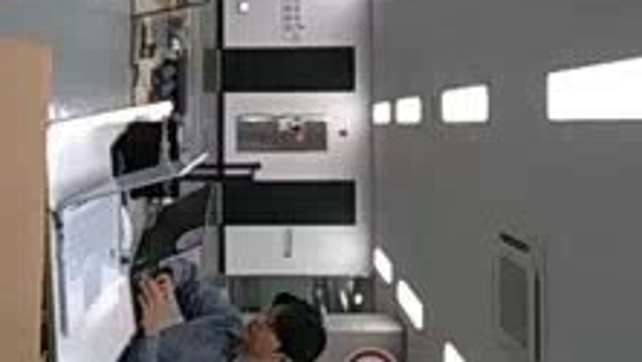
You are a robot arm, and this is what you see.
Prompt: Which is further off, the surface at (148,311) or the surface at (88,296)?
Response: The surface at (148,311)

Prompt: distance from the surface at (461,172) to the surface at (88,296) (feet)?
Response: ~15.1 feet

Prompt: which is nearer, the surface at (250,288) or the surface at (114,13)
Response: The surface at (114,13)

